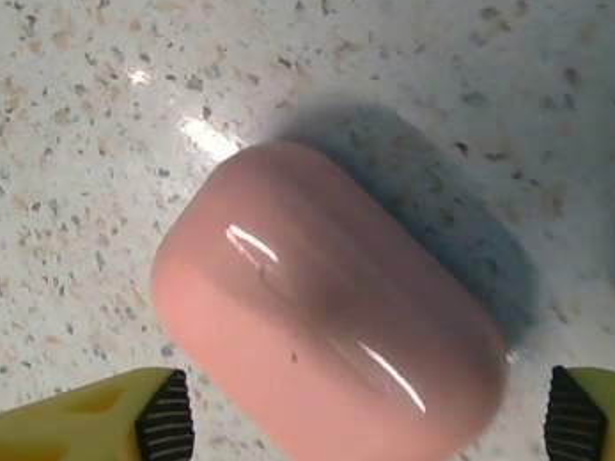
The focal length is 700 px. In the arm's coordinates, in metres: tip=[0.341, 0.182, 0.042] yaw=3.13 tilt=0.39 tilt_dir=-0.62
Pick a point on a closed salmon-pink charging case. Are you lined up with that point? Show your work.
Closed salmon-pink charging case: pixel (328, 314)
Going straight down, the gripper lands at: (388, 363)
Error right in the image ≈ -0.009 m
Error up in the image ≈ 0.007 m
Image right, in the arm's axes = (cos(yaw), sin(yaw)) = (cos(3.13), sin(3.13)) = (-1.000, 0.012)
Image up, in the arm's axes = (-sin(yaw), cos(yaw)) = (-0.012, -1.000)
Move = error right × image right + error up × image up = -0.009 × (-1.000, 0.012) + 0.007 × (-0.012, -1.000) = (0.009, -0.007) m
Target = tip + move = (0.341, 0.182) + (0.009, -0.007) = (0.350, 0.175) m
Distance to move = √(0.009² + (-0.007)²) = 0.011 m
Lined up (within 0.02 m)? 0.011 < 0.02, so yes
